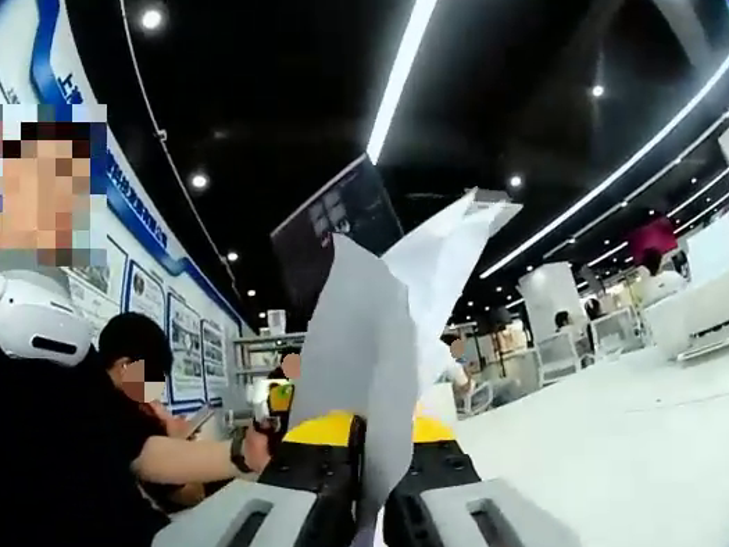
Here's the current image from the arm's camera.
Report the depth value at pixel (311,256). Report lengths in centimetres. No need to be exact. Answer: 108cm
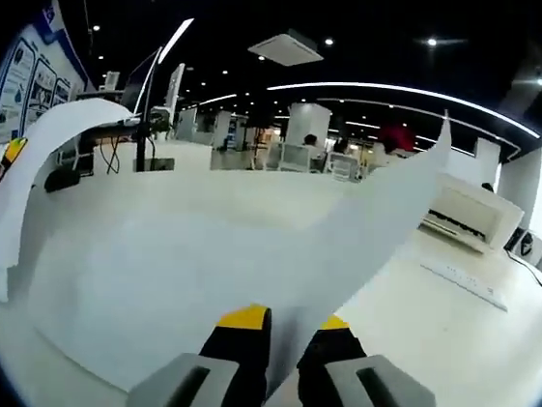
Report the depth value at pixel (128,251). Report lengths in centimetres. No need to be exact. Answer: 14cm
